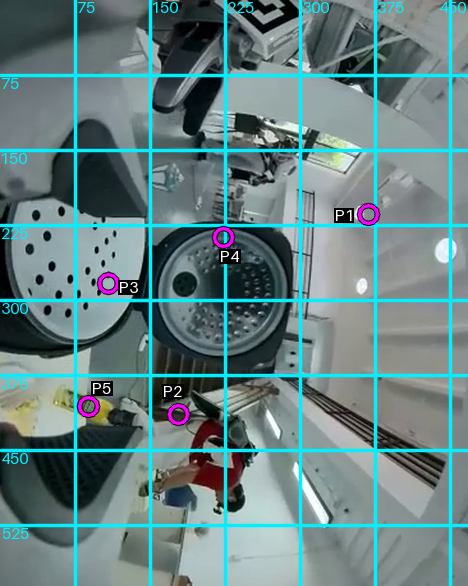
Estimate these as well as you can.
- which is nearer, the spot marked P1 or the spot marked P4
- the spot marked P4
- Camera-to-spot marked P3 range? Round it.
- The spot marked P3 sits about 0.3 m away.
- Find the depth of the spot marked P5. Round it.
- Looks like 0.3 m.
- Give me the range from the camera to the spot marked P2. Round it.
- 2.1 m.
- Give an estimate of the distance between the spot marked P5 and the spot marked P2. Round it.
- Somewhere around 2.3 m.
